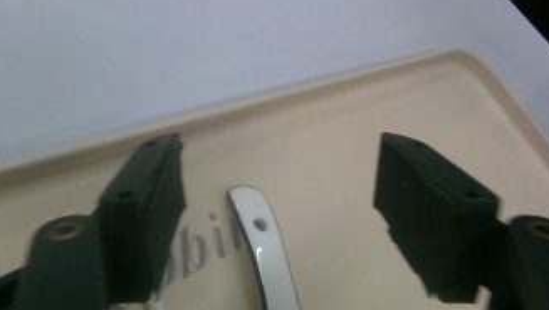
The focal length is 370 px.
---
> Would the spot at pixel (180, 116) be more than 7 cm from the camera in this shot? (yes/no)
yes
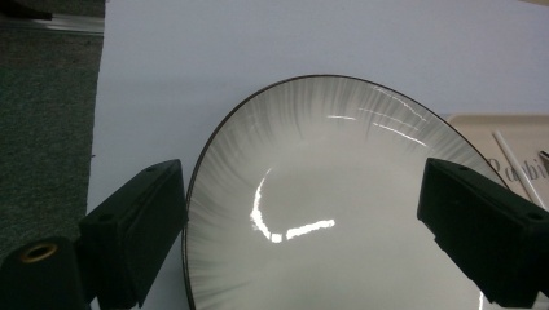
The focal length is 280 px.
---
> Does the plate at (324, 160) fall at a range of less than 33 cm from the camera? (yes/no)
yes
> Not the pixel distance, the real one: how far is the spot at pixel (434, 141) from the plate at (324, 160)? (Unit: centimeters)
7 cm
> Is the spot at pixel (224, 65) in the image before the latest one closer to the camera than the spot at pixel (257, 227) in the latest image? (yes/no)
no
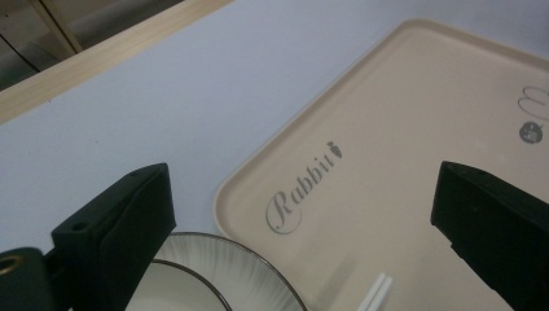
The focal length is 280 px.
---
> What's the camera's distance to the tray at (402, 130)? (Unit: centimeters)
28 cm
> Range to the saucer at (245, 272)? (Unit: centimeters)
19 cm
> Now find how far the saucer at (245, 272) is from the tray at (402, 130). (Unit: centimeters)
20 cm
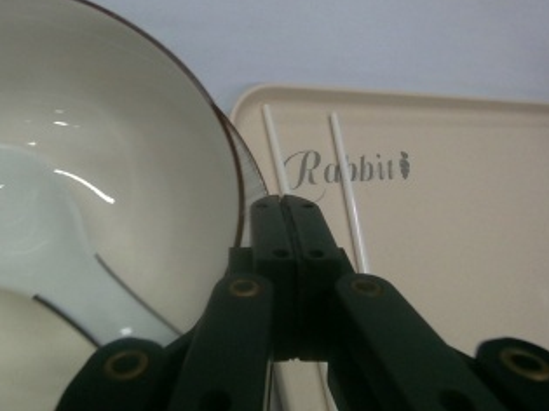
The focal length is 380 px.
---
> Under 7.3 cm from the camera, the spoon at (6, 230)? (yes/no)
no
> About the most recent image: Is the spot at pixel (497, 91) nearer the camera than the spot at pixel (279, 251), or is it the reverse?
the spot at pixel (279, 251)
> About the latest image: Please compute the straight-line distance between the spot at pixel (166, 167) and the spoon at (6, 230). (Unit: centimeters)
6 cm
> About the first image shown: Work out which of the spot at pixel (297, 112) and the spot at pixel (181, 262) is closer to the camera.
the spot at pixel (181, 262)
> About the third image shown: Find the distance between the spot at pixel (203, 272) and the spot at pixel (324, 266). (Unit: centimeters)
9 cm
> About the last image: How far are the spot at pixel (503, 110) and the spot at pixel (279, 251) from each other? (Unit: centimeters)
32 cm
